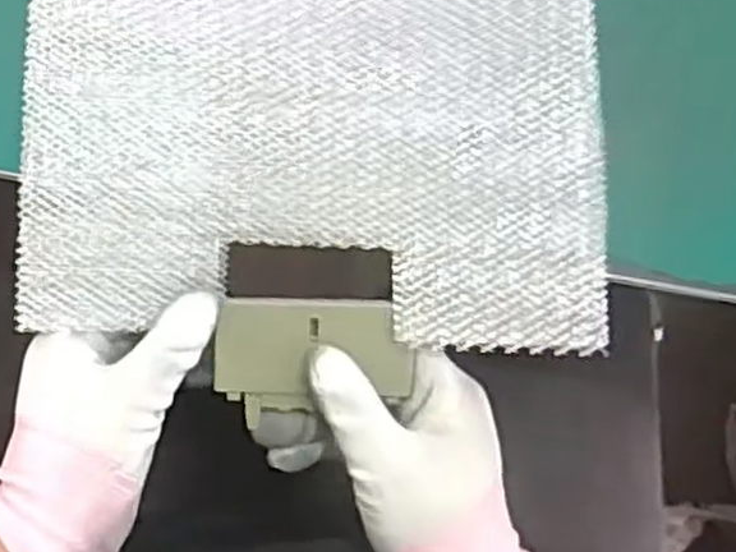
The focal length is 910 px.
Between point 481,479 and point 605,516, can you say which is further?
point 605,516

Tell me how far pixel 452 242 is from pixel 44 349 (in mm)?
186

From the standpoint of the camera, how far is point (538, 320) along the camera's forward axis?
410 mm

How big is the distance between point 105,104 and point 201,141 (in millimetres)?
45

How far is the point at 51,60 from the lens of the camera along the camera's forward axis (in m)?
0.371

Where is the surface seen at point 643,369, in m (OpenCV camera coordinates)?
(0.185, 0.061, 0.679)

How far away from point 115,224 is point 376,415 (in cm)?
13.7

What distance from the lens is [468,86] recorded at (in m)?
0.408

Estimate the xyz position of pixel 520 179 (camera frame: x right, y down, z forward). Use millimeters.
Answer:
(65, -43, 412)

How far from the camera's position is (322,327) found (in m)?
0.407

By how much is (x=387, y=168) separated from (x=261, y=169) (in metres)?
0.055

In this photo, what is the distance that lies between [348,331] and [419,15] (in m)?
0.143

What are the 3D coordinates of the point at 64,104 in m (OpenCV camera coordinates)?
(-0.130, -0.073, 0.374)

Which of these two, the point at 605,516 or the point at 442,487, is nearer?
the point at 442,487

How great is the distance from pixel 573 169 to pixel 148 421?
21.0cm

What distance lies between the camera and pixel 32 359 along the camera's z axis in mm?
393

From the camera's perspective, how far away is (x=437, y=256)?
1.339 feet

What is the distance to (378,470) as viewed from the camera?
391 mm

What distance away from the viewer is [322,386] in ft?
1.290

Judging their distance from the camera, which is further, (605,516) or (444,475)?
(605,516)

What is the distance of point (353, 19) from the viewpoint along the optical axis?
1.310ft
